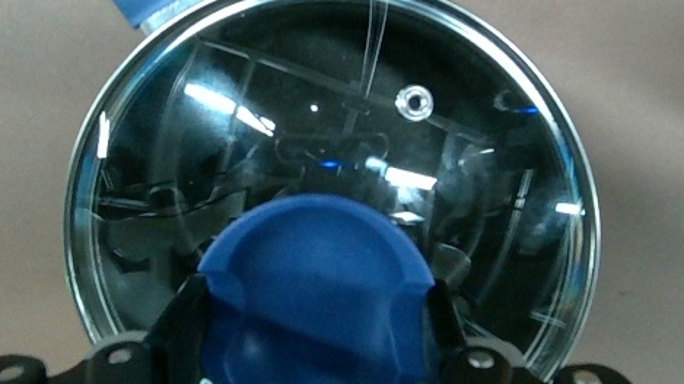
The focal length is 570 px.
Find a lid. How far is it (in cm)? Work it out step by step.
Position in the image: (362, 91)
Edges: (78, 145), (593, 189)
Size in the image = √((593 - 78)² + (189 - 145)²) = 517 px
Actual size ≈ 15.7 cm
Depth = focal length × actual size / size in the image = 570 × 15.7 / 517 = 17.3 cm
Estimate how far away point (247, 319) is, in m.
0.14
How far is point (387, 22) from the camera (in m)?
0.17
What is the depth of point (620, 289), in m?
0.28
